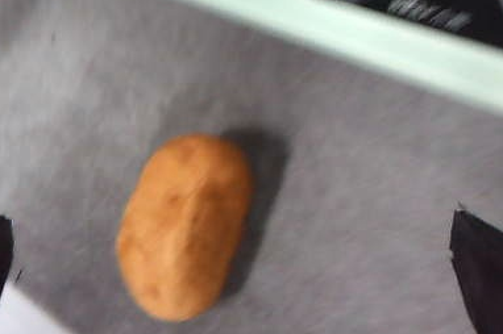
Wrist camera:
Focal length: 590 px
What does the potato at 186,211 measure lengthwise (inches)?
I make the potato at 186,211 about 3.5in.
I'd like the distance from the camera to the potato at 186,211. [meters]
That's 0.272m.
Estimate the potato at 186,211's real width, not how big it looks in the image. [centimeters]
It's about 5.8cm across.
